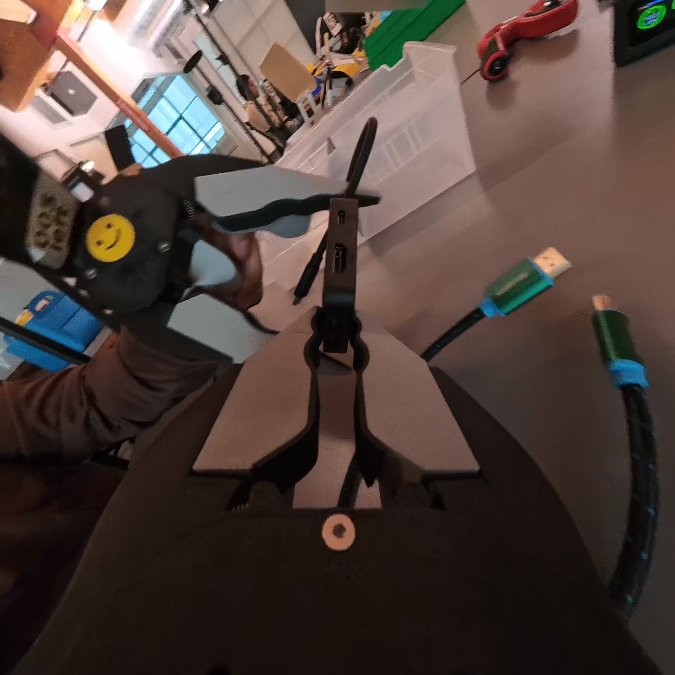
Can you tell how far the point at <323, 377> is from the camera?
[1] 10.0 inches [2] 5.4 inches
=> [1]
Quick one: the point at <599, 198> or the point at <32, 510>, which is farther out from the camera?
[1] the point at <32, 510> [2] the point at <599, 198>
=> [1]
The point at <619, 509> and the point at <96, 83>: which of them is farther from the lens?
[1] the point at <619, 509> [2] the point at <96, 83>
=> [2]
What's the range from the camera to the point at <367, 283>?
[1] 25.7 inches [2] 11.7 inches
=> [2]
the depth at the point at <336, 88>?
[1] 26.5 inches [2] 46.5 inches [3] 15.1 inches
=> [2]
